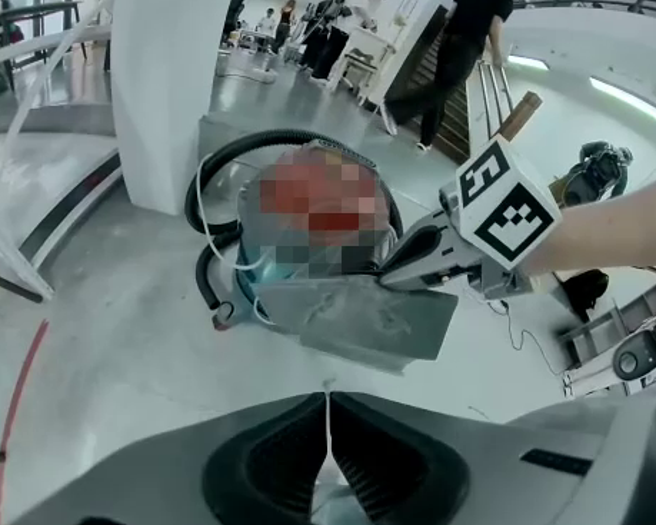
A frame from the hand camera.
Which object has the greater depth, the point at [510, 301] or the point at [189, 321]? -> That's the point at [510, 301].
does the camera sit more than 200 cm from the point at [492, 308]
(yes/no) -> no
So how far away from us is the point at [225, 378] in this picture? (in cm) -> 45.9 cm.
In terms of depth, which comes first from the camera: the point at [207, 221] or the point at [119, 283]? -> The closer one is the point at [119, 283].
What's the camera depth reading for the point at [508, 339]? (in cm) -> Around 104.5 cm.
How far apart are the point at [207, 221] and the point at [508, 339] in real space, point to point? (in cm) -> I get 167.3 cm.
